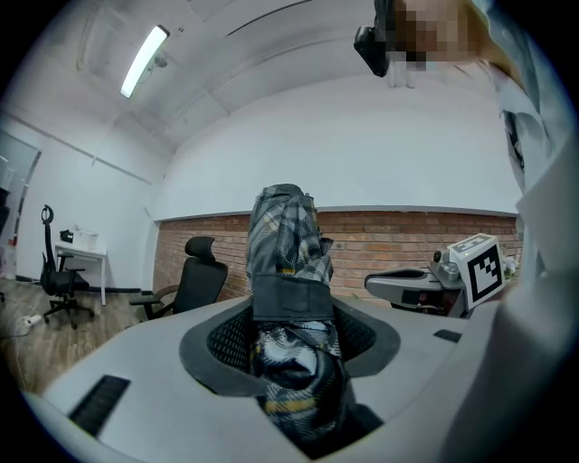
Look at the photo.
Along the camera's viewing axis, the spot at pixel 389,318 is 62 millimetres out.
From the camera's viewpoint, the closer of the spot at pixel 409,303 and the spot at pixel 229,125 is the spot at pixel 409,303.
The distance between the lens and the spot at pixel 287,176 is 1020 millimetres.
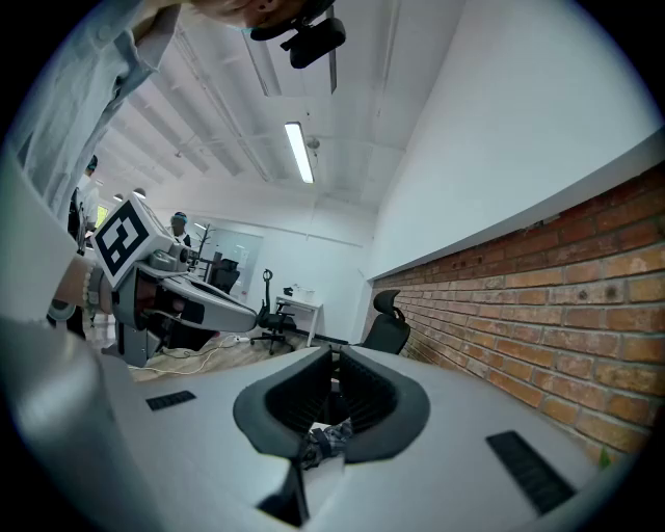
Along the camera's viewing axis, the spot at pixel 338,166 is 2746 millimetres out.
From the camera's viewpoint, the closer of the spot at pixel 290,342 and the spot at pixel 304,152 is the spot at pixel 304,152.
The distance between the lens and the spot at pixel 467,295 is 631 millimetres.
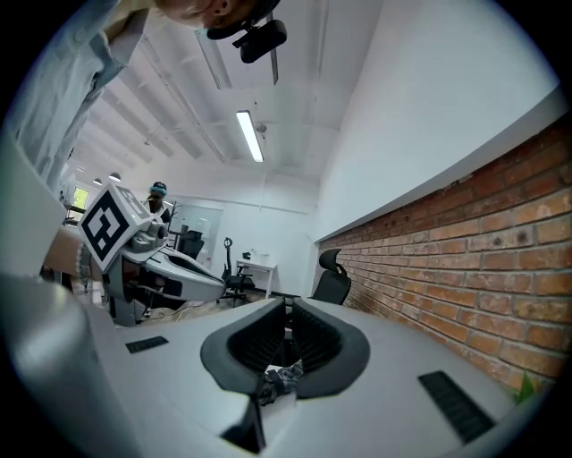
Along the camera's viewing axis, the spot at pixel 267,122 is 2057 millimetres out.
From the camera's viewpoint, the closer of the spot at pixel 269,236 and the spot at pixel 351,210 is the spot at pixel 351,210.
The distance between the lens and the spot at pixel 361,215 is 943 millimetres.
